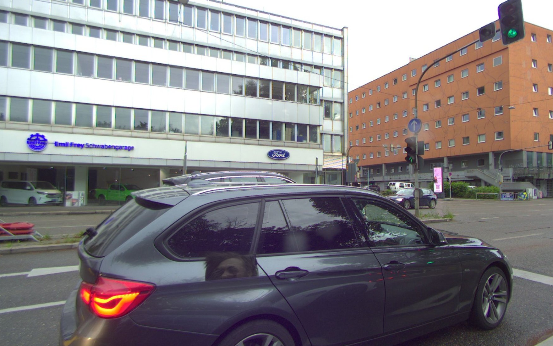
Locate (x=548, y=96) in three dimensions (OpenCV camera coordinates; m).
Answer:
(47.01, -12.63, 54.61)

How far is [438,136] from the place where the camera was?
61.3 metres

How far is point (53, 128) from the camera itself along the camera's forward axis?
2078 cm

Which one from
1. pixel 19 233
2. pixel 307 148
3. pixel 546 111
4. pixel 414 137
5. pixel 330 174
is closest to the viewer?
pixel 19 233

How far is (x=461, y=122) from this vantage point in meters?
57.0

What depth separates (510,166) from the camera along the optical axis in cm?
4984

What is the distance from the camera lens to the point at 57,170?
33222mm

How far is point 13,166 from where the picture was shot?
27430mm

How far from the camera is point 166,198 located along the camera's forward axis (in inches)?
75.6

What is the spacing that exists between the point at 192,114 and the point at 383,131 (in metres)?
58.6

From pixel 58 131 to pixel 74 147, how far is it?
1447 mm

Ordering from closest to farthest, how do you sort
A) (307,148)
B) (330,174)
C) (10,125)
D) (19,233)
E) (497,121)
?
1. (19,233)
2. (10,125)
3. (307,148)
4. (330,174)
5. (497,121)

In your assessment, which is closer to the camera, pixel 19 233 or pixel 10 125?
pixel 19 233

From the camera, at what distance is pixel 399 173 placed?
69913 millimetres

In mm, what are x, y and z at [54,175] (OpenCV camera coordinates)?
(-24081, 280, 33098)

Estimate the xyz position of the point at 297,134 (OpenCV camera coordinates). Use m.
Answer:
(1.95, -3.41, 28.73)

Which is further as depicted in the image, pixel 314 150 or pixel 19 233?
pixel 314 150

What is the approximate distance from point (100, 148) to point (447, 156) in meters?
62.2

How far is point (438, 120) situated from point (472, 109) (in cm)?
668

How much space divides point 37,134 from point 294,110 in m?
19.6

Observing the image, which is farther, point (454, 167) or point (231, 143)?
point (454, 167)

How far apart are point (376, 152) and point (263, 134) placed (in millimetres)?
54444

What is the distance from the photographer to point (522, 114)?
169ft
